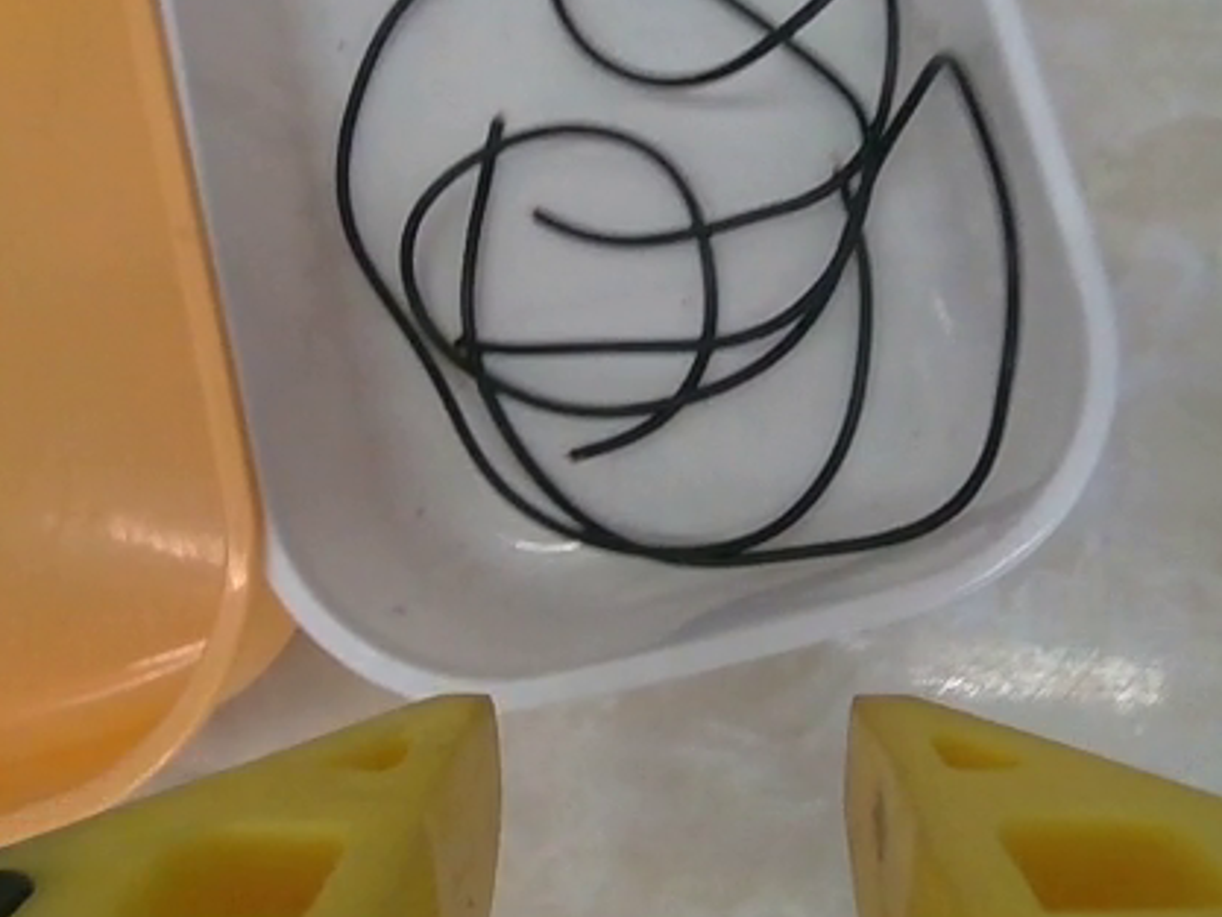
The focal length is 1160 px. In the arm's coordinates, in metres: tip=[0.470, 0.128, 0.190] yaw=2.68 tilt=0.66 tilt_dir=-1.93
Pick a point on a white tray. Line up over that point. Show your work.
White tray: at (1047, 276)
Spot straight below the gripper: (717, 646)
Offset right in the picture ≈ 0.062 m
Offset up in the picture ≈ 0.066 m
Picture right, in the arm's axes = (cos(yaw), sin(yaw)) = (cos(2.68), sin(2.68)) = (-0.895, 0.445)
Picture up, in the arm's axes = (-sin(yaw), cos(yaw)) = (-0.445, -0.895)
Move = offset right × picture right + offset up × picture up = 0.062 × (-0.895, 0.445) + 0.066 × (-0.445, -0.895) = (-0.085, -0.031) m
Target = tip + move = (0.470, 0.128) + (-0.085, -0.031) = (0.385, 0.097) m
Length of the move = √((-0.085)² + (-0.031)²) = 0.090 m
Lined up before the move (within 0.02 m)? 0.090 ≥ 0.02, so no
